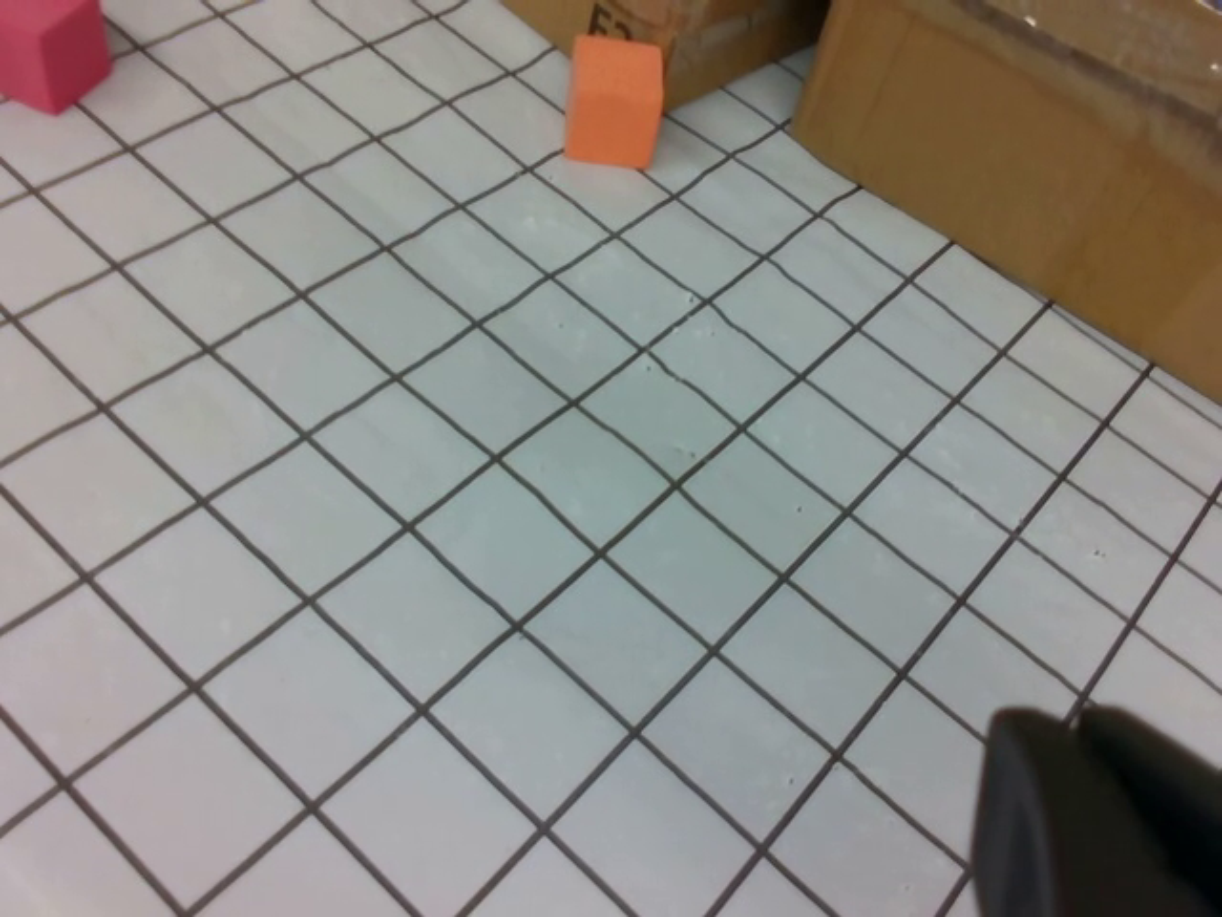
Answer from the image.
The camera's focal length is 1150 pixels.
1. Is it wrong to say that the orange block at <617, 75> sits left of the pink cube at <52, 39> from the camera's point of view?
Yes.
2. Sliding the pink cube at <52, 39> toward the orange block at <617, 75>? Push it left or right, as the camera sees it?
Right.
